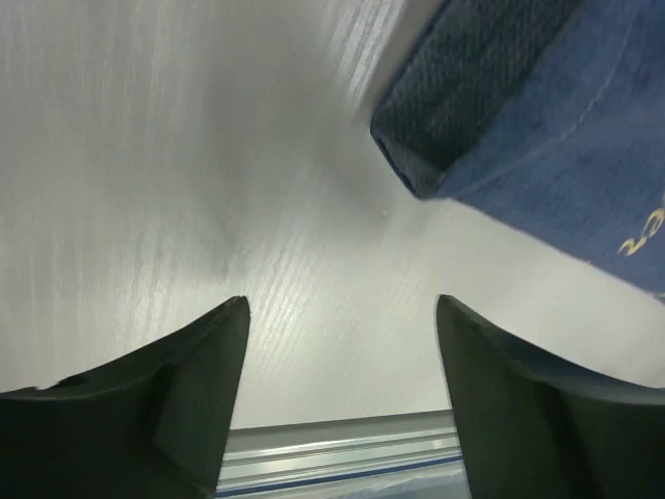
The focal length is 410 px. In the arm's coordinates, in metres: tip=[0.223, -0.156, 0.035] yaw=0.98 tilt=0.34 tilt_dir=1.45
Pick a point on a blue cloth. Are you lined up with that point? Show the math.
Blue cloth: pixel (562, 161)
Where the gripper would land: (322, 258)
Offset right in the image ≈ 0.098 m
Offset up in the image ≈ 0.032 m
Image right, in the arm's axes = (cos(yaw), sin(yaw)) = (cos(0.98), sin(0.98)) = (0.557, 0.830)
Image up, in the arm's axes = (-sin(yaw), cos(yaw)) = (-0.830, 0.557)
Move = offset right × image right + offset up × image up = 0.098 × (0.557, 0.830) + 0.032 × (-0.830, 0.557) = (0.028, 0.099) m
Goal = tip + move = (0.223, -0.156) + (0.028, 0.099) = (0.251, -0.057) m
Distance to move = √(0.028² + 0.099²) = 0.103 m
Lined up (within 0.02 m)? 0.103 ≥ 0.02, so no
